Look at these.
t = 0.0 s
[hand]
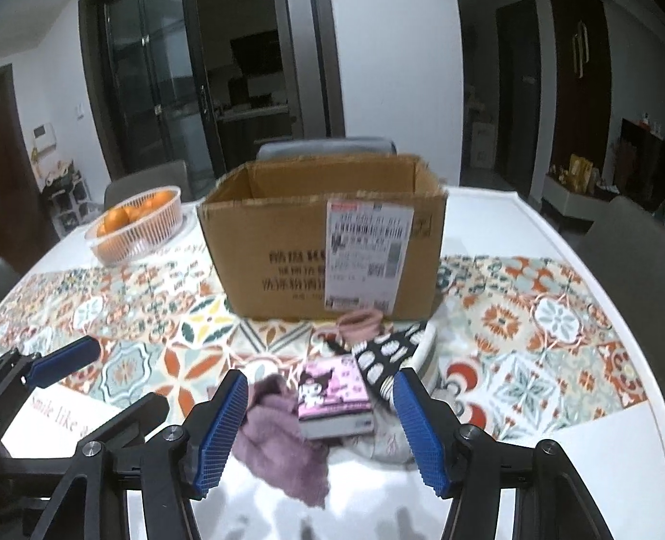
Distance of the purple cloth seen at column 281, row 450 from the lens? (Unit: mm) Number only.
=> 200
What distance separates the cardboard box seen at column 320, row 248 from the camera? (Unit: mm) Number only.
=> 273
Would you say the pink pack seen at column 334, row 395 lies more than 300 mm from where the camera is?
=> no
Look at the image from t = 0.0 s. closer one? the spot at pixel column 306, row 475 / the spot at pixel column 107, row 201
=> spot at pixel column 306, row 475
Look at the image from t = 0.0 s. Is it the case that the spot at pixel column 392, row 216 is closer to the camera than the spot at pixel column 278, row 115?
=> yes
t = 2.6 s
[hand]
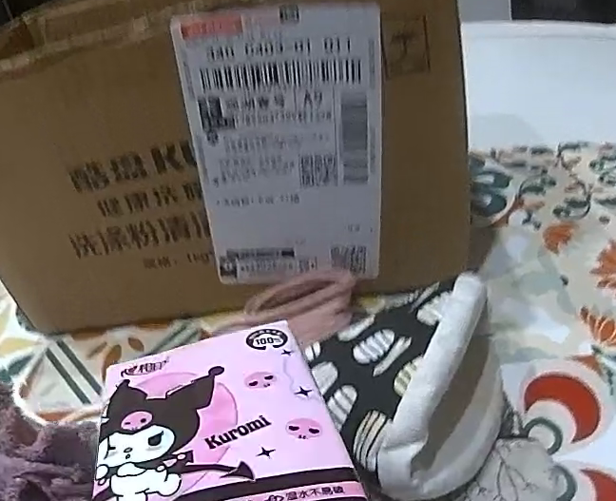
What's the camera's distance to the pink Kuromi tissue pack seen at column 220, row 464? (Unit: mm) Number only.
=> 100
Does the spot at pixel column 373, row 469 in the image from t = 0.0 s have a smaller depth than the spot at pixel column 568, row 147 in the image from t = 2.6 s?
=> yes
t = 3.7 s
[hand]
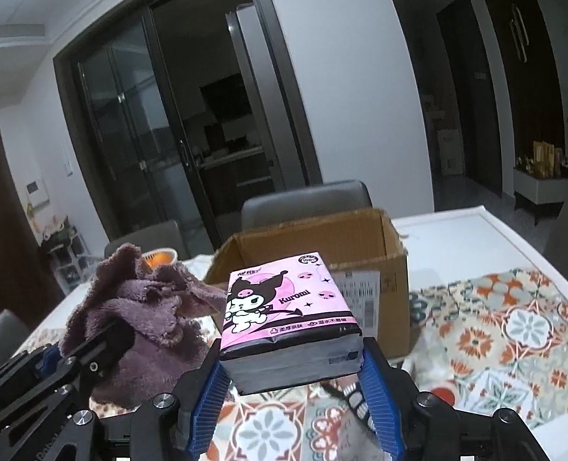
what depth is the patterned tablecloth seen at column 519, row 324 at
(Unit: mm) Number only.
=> 291
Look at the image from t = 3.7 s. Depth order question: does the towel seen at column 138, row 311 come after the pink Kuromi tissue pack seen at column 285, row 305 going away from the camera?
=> yes
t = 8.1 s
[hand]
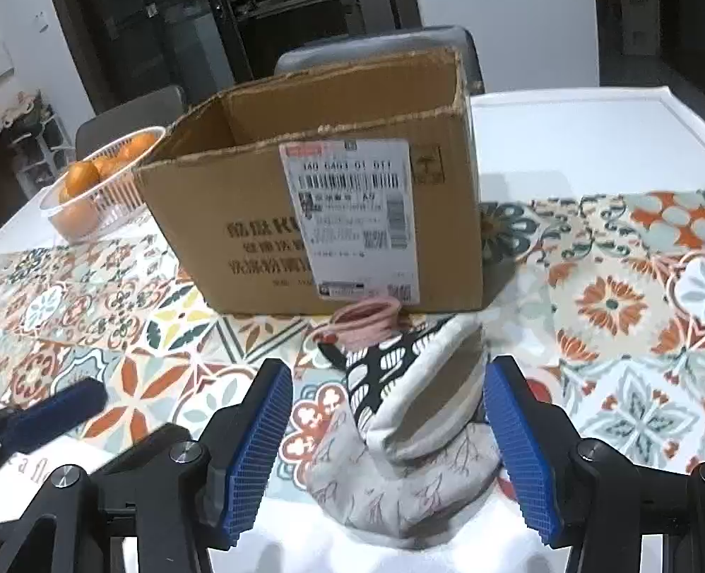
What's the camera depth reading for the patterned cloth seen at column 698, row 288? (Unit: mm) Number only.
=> 250
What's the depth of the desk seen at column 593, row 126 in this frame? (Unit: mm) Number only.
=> 456
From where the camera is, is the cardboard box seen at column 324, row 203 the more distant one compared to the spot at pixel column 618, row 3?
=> no
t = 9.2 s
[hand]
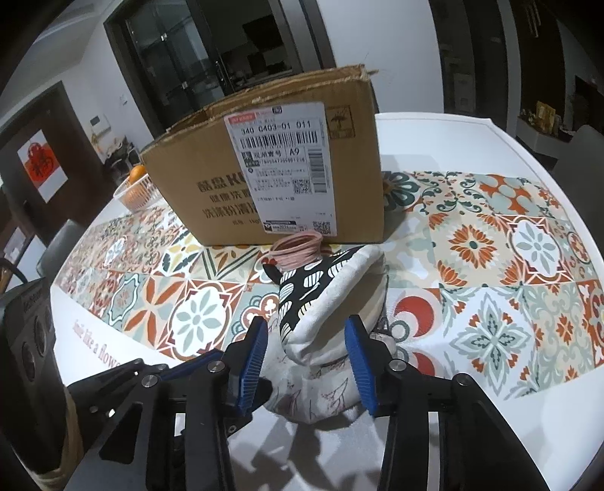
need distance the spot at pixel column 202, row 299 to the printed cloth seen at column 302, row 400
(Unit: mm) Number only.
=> 161
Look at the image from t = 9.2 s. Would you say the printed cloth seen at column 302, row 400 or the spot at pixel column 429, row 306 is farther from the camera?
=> spot at pixel column 429, row 306
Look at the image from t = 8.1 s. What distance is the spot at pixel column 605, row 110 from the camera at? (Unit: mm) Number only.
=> 479
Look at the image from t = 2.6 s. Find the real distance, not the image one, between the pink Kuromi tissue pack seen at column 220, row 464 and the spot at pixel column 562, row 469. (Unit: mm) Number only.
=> 152
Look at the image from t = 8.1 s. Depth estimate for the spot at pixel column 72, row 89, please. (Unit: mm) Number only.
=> 1647
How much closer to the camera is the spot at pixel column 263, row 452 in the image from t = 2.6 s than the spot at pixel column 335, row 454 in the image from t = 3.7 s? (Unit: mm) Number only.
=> 125
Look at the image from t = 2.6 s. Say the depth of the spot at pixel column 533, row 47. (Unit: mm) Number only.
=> 547
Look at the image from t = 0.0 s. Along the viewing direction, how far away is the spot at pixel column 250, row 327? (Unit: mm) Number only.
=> 337
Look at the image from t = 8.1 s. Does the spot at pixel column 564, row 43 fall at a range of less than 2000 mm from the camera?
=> yes
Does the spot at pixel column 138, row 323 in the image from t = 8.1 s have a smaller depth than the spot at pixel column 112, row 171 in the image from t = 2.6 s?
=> no
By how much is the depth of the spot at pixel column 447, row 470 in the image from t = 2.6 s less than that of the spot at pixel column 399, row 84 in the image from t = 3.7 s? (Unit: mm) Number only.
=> 1079
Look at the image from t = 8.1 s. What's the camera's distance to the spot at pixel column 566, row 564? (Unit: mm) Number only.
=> 165
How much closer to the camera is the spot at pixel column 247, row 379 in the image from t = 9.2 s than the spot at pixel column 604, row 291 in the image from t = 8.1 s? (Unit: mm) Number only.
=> 202
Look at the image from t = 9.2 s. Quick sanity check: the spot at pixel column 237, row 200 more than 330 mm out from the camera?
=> no
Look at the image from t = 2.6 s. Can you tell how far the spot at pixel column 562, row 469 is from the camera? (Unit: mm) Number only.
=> 194
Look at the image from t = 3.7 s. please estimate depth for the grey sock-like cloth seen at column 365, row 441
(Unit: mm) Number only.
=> 215
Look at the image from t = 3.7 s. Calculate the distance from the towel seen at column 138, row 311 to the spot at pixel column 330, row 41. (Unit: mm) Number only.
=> 1493
